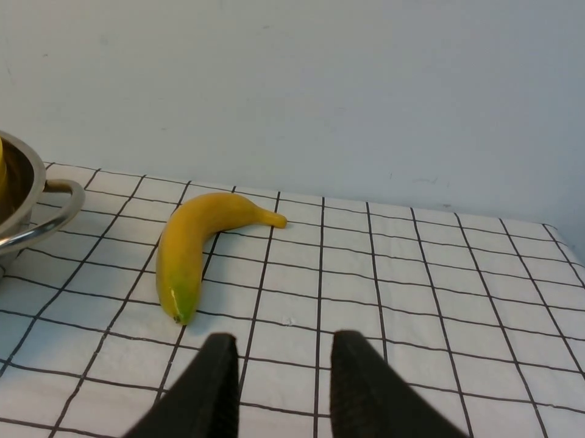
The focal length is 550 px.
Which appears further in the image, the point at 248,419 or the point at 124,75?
the point at 124,75

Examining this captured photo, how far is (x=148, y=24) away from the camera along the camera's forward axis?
50.4cm

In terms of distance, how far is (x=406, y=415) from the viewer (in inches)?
3.25

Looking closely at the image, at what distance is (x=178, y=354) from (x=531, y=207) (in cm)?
40.4

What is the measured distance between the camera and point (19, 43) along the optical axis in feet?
1.694

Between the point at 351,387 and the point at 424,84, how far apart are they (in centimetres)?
46.3

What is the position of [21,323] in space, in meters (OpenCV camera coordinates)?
(-0.182, 0.071, 0.365)

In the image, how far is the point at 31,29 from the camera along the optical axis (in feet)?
1.669

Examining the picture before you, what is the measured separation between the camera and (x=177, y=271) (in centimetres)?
38.4

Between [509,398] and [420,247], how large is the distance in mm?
176

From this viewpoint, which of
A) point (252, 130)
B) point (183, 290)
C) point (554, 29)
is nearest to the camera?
point (183, 290)

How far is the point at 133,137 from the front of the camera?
56.6 cm

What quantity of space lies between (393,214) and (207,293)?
23.1 cm

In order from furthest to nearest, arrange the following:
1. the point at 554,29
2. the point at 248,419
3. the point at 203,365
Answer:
the point at 554,29 > the point at 248,419 > the point at 203,365

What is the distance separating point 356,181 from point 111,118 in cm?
25.9

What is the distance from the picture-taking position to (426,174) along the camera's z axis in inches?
22.49

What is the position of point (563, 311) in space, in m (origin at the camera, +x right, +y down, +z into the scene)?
(0.218, 0.075, 0.456)

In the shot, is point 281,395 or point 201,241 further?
point 201,241

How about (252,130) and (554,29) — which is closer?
(554,29)

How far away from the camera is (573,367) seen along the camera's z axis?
40.0 cm

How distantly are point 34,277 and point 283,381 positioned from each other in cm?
20.7

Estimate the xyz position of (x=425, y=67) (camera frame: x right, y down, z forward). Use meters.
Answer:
(0.121, -0.138, 0.513)

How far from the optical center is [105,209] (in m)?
0.510
